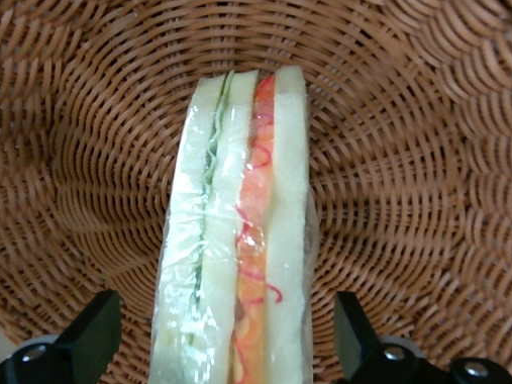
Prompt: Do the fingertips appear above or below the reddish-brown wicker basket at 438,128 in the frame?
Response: below

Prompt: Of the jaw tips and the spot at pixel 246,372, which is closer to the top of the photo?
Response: the jaw tips

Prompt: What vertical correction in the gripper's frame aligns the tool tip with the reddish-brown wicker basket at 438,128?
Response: 70 mm up

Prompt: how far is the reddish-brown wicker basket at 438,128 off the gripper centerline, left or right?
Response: 94 mm to the right

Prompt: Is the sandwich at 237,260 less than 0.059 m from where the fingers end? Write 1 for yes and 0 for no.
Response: 1

